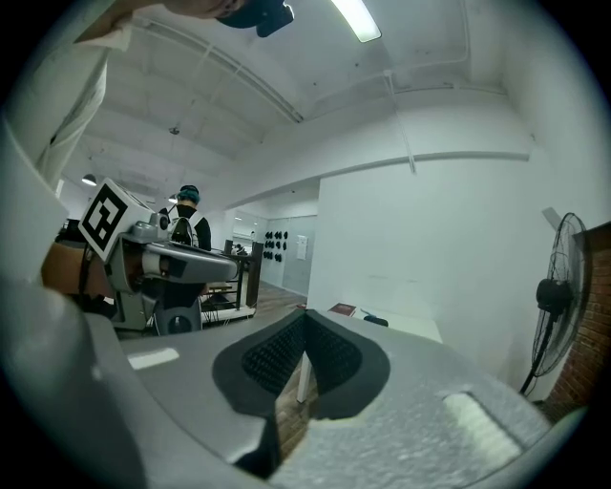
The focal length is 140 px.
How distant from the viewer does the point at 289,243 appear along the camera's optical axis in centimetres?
425.9

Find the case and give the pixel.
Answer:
(376, 321)

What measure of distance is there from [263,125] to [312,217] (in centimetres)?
243.8

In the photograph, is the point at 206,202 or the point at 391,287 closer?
the point at 391,287

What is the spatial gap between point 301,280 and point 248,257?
202.4 centimetres

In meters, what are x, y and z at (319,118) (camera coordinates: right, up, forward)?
(0.181, 1.764, 1.705)

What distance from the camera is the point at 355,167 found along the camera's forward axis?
1.32 m

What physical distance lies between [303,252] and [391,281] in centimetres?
297.4

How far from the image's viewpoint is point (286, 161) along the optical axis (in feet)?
6.46

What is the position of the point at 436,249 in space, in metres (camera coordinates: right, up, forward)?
(0.955, -0.060, 0.851)

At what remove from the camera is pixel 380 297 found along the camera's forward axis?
1059mm

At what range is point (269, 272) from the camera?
470.6cm

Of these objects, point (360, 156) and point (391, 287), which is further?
point (360, 156)

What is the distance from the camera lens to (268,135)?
250.2 centimetres

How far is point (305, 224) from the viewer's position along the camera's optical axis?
3967 millimetres

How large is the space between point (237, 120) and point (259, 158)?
2.982 feet

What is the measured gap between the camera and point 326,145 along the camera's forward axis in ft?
5.11

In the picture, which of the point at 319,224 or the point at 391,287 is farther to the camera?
the point at 319,224
